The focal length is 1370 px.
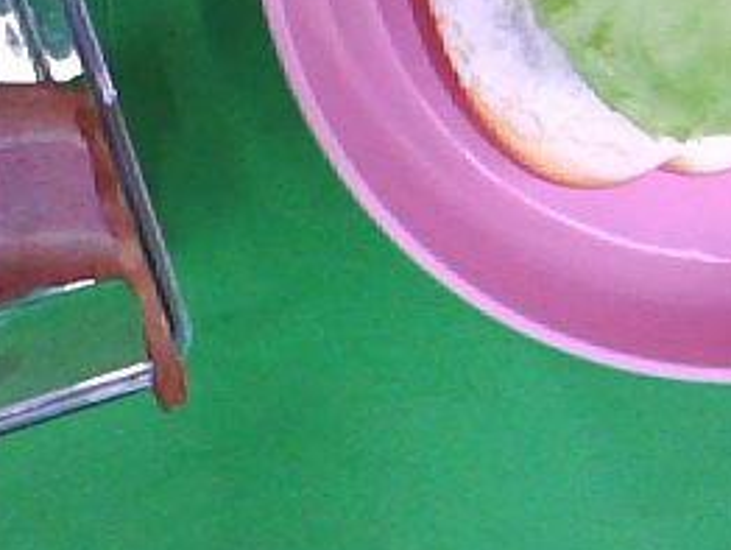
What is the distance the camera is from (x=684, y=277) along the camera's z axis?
0.308 metres

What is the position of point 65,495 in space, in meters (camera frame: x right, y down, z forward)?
(-0.068, 0.050, 0.323)

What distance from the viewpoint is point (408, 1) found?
285 millimetres

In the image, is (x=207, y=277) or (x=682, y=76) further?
(x=207, y=277)

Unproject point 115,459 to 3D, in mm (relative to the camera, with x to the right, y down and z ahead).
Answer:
(-57, 41, 321)

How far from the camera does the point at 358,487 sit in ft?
1.086

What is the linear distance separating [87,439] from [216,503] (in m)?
0.034

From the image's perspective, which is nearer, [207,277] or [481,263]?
[481,263]

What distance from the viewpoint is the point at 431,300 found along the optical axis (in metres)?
0.318

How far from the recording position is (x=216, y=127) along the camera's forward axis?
0.297m

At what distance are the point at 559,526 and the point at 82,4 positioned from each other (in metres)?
0.167

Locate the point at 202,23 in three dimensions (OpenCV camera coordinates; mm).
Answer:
(-35, -53, 289)

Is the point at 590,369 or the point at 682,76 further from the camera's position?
the point at 590,369

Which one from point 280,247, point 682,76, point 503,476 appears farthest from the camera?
point 503,476

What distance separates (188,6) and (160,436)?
99 mm

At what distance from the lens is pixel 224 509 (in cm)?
32.9

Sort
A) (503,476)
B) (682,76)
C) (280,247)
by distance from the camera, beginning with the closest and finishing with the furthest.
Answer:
(682,76) → (280,247) → (503,476)

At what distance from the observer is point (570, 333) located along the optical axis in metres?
0.289

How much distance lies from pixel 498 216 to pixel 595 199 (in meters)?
0.024

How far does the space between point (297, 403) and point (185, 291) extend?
1.48 inches

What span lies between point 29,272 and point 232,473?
68 mm

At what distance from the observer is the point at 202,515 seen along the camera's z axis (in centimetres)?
32.9

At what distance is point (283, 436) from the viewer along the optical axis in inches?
12.78
